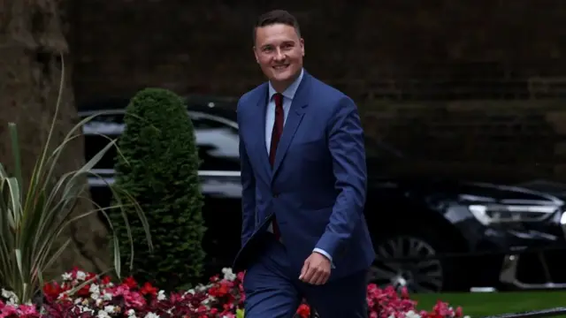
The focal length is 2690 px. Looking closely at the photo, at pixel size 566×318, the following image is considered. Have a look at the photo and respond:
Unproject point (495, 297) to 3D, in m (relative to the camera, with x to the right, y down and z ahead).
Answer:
(1.39, 0.91, 17.60)

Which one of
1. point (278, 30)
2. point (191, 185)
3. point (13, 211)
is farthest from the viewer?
point (191, 185)

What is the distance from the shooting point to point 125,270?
49.7 ft

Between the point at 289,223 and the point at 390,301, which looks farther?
the point at 390,301

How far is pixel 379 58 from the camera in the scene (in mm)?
32265

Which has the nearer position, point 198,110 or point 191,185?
point 191,185

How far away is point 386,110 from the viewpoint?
1271 inches

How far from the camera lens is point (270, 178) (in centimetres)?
922

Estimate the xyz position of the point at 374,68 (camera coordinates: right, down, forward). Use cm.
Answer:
(110, -109, 3235)

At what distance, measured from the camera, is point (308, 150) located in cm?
910

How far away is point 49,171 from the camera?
40.5ft

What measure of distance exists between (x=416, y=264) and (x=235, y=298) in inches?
220

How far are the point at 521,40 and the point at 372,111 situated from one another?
1.97 m

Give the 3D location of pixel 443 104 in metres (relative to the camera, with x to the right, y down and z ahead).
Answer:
(1.92, -0.65, 32.24)

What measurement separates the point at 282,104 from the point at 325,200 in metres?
0.37

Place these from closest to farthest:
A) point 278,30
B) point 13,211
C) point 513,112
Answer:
point 278,30
point 13,211
point 513,112

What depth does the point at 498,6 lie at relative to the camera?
105 feet

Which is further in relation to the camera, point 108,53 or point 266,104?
point 108,53

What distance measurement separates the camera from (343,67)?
32375 mm

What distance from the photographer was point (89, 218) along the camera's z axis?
1604cm

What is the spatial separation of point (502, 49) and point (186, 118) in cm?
1671

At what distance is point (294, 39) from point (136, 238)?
6209 mm

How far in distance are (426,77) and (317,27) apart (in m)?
1.44
